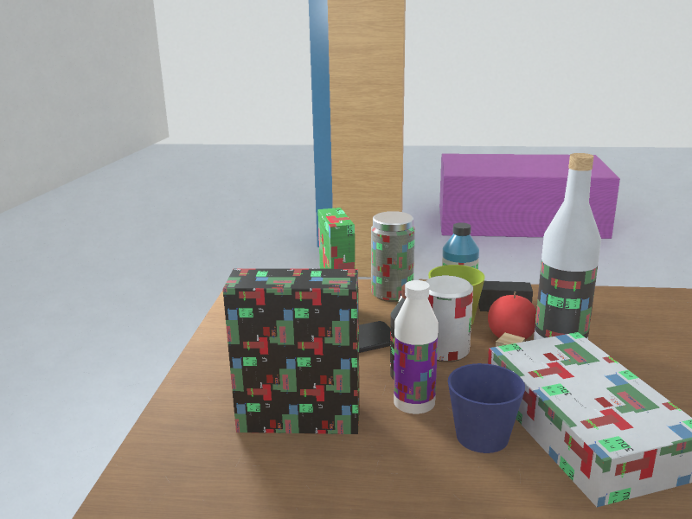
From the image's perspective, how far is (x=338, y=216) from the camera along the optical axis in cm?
106.1

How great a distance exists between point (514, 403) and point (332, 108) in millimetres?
2109

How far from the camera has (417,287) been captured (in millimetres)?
828

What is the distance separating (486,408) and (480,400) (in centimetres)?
8.7

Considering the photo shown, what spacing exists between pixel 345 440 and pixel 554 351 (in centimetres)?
30.1

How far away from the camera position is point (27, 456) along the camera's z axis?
73.61 inches

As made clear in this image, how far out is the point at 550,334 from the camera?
96.2 centimetres

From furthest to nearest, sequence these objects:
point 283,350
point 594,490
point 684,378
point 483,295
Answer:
point 483,295
point 684,378
point 283,350
point 594,490

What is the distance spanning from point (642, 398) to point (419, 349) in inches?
10.45

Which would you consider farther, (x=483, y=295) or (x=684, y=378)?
(x=483, y=295)

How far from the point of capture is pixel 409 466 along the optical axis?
77.7 centimetres

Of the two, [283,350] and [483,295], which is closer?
[283,350]

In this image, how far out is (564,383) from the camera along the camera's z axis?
82.1cm

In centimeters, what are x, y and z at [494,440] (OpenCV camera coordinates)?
(17.3, 21.1, 78.7)

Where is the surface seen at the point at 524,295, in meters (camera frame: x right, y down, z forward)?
(0.297, 0.060, 1.121)

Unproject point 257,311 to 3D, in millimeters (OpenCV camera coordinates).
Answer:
(-102, 60, 777)

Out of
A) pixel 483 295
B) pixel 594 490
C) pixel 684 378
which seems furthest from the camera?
pixel 483 295

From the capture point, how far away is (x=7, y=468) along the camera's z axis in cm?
182.3

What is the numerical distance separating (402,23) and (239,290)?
205.2cm

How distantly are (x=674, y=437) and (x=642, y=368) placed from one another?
258 millimetres

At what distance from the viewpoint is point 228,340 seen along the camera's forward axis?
31.21 inches

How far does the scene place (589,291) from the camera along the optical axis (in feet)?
3.064
